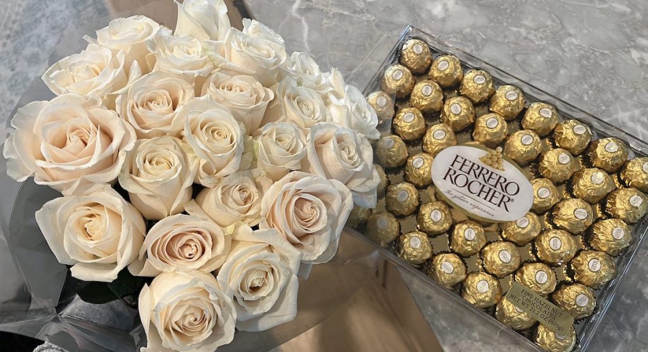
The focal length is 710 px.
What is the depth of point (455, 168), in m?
0.519
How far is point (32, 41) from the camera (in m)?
0.597
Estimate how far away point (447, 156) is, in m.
0.523
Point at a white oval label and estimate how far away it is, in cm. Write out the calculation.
Position in the image: (482, 184)
Edges: (433, 162), (530, 207)
Size in pixels = √((530 - 433)² + (207 - 162)²) = 107 px
Actual size ≈ 7.7 cm
Depth = focal length × actual size / size in pixels = 710 × 7.7 / 107 = 51.1 cm
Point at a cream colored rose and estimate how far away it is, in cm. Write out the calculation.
Position in the image: (92, 233)
Edges: (37, 212), (138, 248)
Size in pixels = √((138 - 37)² + (248 - 212)²) = 107 px
Actual size ≈ 5.1 cm
Depth = focal length × actual size / size in pixels = 710 × 5.1 / 107 = 33.8 cm
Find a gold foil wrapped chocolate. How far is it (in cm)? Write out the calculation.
Position in the image: (593, 268)
Edges: (569, 264), (616, 271)
Size in pixels = √((616 - 569)² + (271 - 264)²) = 48 px
Actual size ≈ 3.2 cm
Depth = focal length × actual size / size in pixels = 710 × 3.2 / 48 = 47.3 cm
